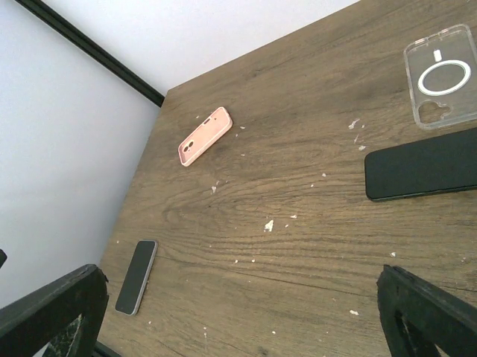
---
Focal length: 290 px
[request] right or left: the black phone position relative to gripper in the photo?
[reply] right
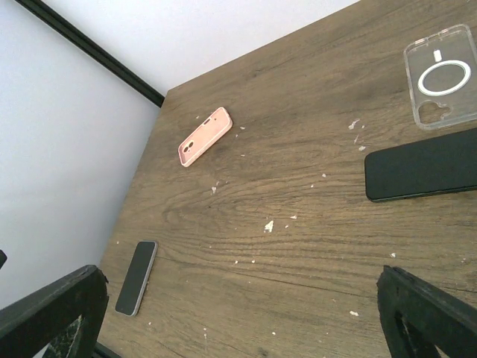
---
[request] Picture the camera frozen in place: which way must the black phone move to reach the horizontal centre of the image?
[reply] left
